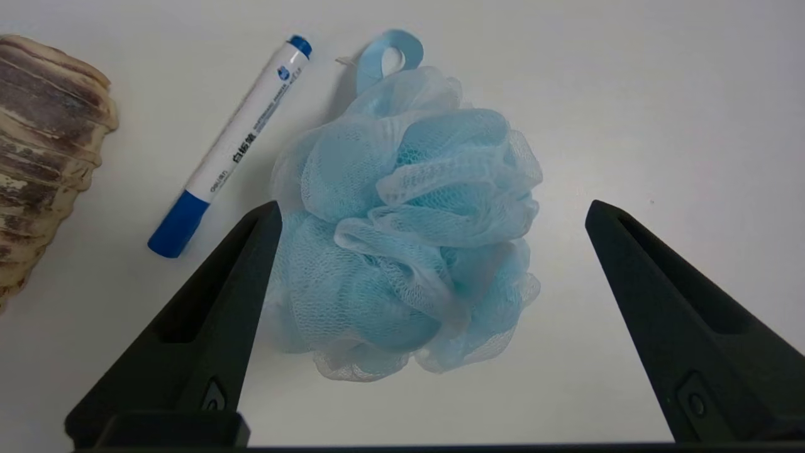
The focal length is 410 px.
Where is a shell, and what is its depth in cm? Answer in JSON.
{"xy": [44, 144], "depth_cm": 20.5}
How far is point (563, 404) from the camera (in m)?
0.274
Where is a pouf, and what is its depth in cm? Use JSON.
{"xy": [403, 221], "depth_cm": 14.5}
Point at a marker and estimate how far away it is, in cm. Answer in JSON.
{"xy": [229, 147], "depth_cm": 24.6}
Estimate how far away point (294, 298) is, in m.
0.151
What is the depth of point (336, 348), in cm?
15.5
